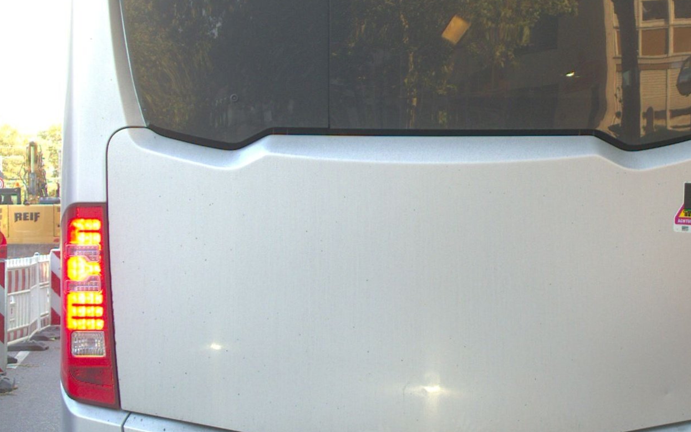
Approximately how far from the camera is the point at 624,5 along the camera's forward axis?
630cm

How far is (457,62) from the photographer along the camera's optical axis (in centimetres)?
635

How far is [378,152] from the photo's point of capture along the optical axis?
6279mm

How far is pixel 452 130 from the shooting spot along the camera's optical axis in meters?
6.27

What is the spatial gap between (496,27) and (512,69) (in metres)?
0.15

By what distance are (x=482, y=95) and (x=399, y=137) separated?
0.31m

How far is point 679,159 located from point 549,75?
51 centimetres

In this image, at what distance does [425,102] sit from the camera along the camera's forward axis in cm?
628

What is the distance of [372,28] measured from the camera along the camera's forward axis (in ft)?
20.6

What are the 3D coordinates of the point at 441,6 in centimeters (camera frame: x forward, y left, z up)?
(624, -31, 68)

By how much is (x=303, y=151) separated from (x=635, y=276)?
4.36 feet

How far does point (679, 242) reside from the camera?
6.31 m

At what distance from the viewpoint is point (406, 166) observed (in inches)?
247

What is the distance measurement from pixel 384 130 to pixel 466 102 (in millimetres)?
287

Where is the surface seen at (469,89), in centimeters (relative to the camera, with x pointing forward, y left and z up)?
(630, -41, 41)

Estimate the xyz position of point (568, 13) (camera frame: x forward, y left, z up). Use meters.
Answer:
(6.24, -0.73, 0.66)

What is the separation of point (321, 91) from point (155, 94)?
553mm

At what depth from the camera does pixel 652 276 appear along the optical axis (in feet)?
20.7
